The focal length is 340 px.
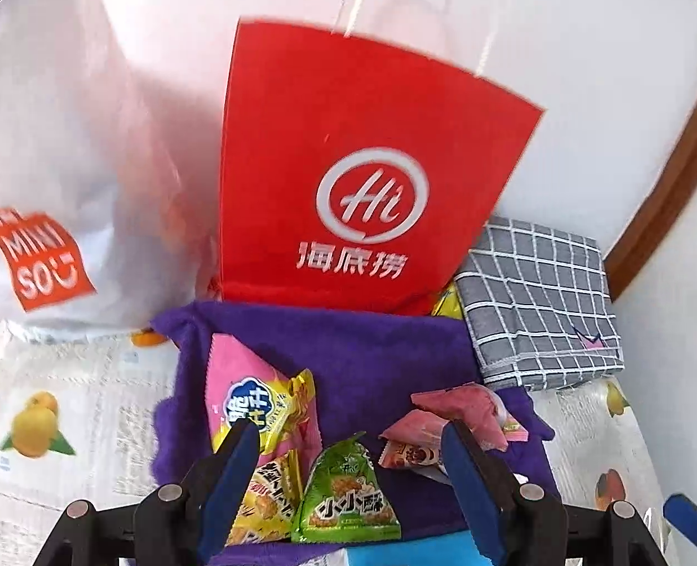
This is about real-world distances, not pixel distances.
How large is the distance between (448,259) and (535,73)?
27.0 centimetres

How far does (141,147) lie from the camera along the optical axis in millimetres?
200

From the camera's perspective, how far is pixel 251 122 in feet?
0.641

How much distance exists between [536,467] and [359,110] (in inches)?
13.30

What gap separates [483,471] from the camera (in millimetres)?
76

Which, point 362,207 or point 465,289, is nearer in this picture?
point 362,207

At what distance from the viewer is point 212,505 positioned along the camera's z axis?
0.213ft

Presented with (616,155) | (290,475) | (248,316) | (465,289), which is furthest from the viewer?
(616,155)

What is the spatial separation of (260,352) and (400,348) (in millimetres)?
143

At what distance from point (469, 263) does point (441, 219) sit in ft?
0.403

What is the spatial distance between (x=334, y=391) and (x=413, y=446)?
0.086 meters

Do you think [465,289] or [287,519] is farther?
[465,289]

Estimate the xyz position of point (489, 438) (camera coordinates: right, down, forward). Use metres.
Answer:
(0.119, 0.126, 0.245)

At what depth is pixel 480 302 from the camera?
1.147ft

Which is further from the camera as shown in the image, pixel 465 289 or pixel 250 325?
pixel 465 289

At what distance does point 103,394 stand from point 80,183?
183 mm

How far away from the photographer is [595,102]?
1.087 ft

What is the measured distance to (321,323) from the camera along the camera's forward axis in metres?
0.320

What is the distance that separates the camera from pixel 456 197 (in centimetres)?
26.3

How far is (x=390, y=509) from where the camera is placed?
7.44 inches

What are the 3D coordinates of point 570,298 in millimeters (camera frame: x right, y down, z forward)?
(334, 11, 436)

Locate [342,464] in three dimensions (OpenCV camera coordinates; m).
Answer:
(-0.004, 0.116, 0.196)

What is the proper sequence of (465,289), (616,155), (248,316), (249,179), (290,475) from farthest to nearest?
(616,155) → (465,289) → (248,316) → (249,179) → (290,475)
